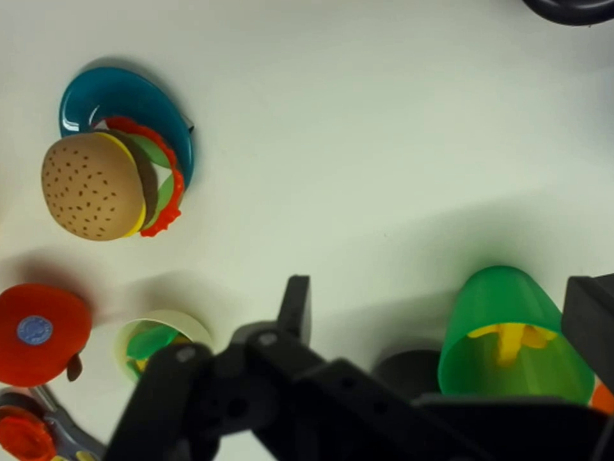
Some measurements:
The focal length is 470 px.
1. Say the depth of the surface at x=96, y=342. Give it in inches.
About 17.2 inches.
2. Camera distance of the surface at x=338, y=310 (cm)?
About 34.7 centimetres.
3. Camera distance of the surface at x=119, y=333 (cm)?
About 37.1 centimetres.
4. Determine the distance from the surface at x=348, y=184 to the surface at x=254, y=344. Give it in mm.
About 202 millimetres.
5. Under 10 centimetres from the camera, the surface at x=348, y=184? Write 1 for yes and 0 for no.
0
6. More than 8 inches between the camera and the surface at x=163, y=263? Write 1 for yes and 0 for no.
1
